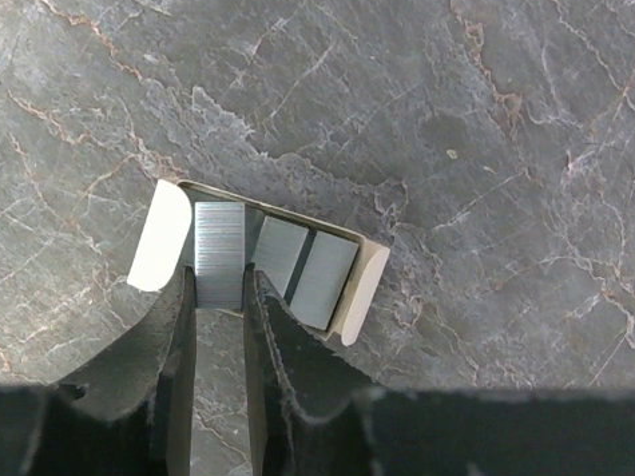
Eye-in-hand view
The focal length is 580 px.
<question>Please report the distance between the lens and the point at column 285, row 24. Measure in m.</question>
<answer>Around 0.155 metres.</answer>
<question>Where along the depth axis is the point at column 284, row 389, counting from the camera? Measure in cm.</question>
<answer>Around 7.6 centimetres.</answer>
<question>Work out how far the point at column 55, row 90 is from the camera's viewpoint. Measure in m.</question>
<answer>Around 0.144 metres.</answer>
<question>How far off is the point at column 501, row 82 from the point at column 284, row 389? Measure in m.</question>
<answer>Around 0.131 metres.</answer>
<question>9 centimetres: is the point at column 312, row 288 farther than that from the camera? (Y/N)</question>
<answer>Y.</answer>
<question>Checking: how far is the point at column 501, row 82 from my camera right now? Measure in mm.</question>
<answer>Around 175 millimetres.</answer>
